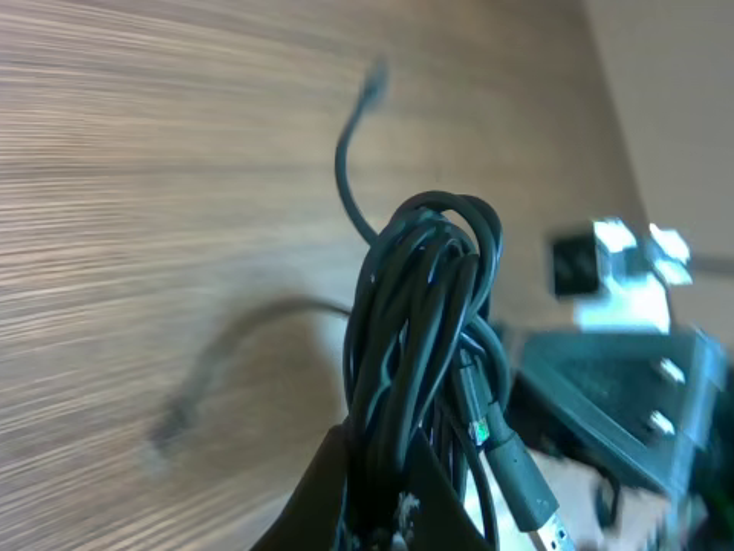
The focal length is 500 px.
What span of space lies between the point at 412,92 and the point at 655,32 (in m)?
0.497

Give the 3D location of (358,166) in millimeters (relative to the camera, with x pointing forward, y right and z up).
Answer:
(391, -6, 86)

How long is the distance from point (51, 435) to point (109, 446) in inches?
1.03

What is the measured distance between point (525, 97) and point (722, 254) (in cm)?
38.2

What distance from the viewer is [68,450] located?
236 mm

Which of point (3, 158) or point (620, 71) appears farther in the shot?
point (620, 71)

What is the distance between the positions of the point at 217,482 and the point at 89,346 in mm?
101

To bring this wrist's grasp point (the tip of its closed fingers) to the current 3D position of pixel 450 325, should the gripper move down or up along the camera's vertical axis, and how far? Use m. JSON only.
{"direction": "up", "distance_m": 0.024}

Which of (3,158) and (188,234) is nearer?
(3,158)

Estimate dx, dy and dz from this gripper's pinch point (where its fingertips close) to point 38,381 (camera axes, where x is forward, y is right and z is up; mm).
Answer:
(139, -155, -16)

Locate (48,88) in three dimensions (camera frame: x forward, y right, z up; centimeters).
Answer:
(26.2, -16.7, 9.8)

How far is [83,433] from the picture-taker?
241 mm

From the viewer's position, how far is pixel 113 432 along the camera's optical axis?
24.9 centimetres

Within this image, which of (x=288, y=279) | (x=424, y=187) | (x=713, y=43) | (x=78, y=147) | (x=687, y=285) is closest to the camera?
(x=78, y=147)

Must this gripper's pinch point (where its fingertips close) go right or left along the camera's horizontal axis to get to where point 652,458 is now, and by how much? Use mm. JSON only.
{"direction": "right", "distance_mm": 105}

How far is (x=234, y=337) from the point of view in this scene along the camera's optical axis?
0.299m

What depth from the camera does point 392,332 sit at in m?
0.097

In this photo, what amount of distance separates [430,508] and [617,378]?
0.156 m

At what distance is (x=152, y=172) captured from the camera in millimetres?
288

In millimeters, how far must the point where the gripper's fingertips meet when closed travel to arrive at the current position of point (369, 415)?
12

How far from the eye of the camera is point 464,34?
20.73 inches

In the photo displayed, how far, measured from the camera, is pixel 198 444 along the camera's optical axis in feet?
0.896

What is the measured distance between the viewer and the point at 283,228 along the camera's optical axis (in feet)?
1.103

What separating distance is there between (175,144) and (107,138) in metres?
0.037

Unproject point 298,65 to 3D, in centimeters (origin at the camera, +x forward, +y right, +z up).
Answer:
(37.3, -5.1, 15.8)

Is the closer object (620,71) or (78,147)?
(78,147)

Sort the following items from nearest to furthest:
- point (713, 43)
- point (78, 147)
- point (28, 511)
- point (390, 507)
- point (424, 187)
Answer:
point (390, 507)
point (28, 511)
point (78, 147)
point (424, 187)
point (713, 43)
